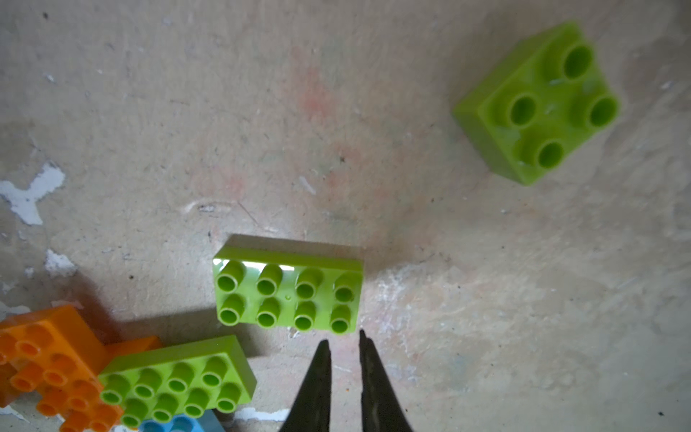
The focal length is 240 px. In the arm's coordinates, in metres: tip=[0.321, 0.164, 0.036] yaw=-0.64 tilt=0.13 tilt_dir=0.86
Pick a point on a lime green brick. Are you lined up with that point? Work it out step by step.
Lime green brick: pixel (188, 378)
Where the gripper would land: (345, 326)
Error right in the picture: about -0.070 m
Error up in the picture: about -0.023 m
Picture right, in the arm's axes = (cos(yaw), sin(yaw)) = (cos(-0.64), sin(-0.64)) = (0.802, -0.597)
Picture up, in the arm's axes = (-sin(yaw), cos(yaw)) = (0.597, 0.802)
Move = error right * picture right + error up * picture up = -0.070 * (0.802, -0.597) + (-0.023) * (0.597, 0.802) = (-0.070, 0.023) m
New position = tip + move = (0.321, 0.164) + (-0.070, 0.023) = (0.251, 0.187) m
Distance to move = sqrt((-0.070)^2 + 0.023^2) = 0.074 m
Lined up (within 0.02 m)? 0.074 >= 0.02, so no
